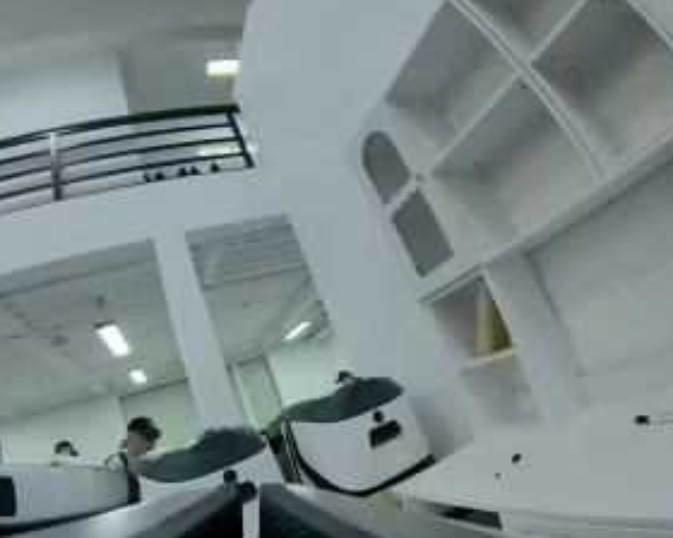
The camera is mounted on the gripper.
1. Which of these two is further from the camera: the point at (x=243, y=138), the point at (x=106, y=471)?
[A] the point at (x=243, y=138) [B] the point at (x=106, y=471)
A
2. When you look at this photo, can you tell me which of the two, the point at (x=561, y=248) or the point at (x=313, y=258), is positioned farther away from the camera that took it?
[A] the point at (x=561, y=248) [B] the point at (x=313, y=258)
B
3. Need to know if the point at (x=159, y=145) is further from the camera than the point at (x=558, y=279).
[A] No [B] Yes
B
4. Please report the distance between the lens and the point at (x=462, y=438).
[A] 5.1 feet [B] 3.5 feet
A
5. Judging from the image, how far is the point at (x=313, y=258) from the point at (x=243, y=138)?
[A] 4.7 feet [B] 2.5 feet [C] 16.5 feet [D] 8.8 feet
A
